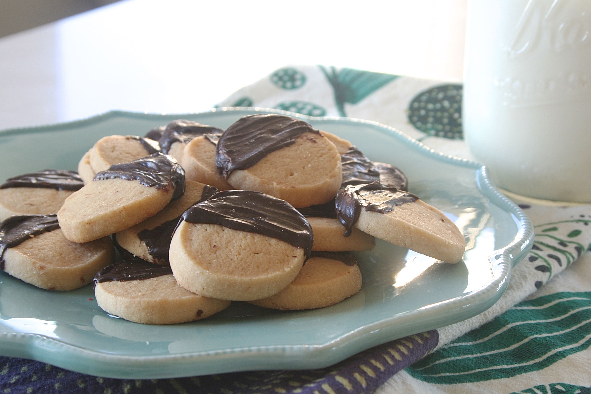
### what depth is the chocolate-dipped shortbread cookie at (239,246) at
296 millimetres

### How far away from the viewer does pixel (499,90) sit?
394 millimetres

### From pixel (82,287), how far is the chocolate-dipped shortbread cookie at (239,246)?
72 millimetres

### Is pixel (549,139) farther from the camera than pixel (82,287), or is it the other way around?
pixel (549,139)

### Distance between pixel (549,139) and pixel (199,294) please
196 millimetres

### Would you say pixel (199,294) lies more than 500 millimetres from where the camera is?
no

